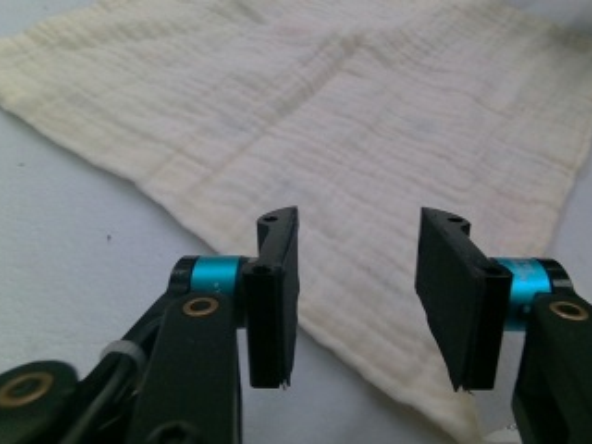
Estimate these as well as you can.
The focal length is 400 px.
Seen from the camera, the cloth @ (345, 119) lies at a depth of 20.6 cm.
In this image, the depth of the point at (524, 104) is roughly 22.6 cm.
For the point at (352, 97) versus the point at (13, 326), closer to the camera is the point at (13, 326).
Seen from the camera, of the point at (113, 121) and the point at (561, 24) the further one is the point at (561, 24).
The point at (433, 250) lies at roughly 9.1 cm from the camera.
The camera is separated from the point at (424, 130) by 20.6 cm.
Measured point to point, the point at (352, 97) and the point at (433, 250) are 14.8 cm apart.
